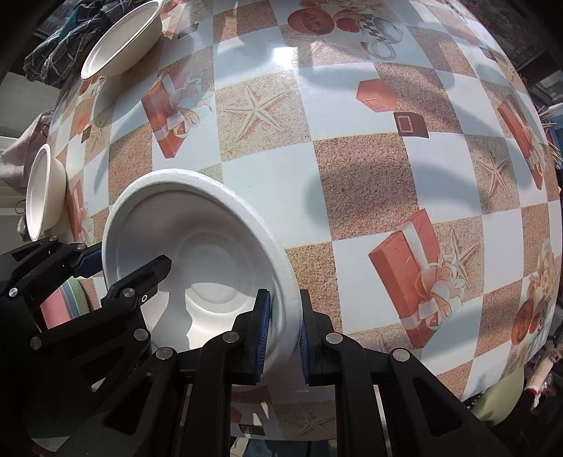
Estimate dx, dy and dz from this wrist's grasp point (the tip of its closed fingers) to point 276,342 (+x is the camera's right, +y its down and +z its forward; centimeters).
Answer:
(-0.4, 0.9, -4.0)

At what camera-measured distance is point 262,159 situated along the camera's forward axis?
13.4 centimetres

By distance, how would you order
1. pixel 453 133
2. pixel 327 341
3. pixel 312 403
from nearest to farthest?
pixel 327 341
pixel 453 133
pixel 312 403

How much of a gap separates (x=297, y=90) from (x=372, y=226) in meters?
0.107

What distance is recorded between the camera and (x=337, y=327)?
0.445ft

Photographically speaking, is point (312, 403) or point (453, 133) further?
point (312, 403)

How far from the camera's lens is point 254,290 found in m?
0.132

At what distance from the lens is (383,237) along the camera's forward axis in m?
0.127

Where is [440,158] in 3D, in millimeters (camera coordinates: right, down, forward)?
(111, -58, 116)

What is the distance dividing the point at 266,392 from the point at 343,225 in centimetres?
14.5

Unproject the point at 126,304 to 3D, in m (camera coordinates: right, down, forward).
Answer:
(-0.076, 0.031, 0.082)

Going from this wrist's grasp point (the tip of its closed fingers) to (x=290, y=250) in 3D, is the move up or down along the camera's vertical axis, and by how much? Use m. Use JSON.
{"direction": "up", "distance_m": 0.030}

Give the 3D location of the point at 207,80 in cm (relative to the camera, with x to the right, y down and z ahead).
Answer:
(-6.3, -13.1, 13.5)

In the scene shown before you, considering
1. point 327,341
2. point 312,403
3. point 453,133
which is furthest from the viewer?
point 312,403

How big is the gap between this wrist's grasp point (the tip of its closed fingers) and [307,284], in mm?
18

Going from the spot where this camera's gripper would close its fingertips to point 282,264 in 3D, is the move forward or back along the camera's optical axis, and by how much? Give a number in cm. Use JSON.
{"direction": "back", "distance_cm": 4.8}

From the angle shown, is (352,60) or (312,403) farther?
(312,403)

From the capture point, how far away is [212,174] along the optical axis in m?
0.140

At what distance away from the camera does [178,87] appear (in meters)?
0.139

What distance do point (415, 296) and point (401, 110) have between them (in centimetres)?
13.1

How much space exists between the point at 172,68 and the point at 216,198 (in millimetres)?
177

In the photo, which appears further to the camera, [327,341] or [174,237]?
[174,237]

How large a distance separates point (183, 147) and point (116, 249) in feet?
0.290

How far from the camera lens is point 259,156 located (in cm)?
13.4

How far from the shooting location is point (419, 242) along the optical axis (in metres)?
0.124

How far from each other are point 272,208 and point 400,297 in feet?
0.344

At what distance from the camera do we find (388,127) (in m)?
0.120
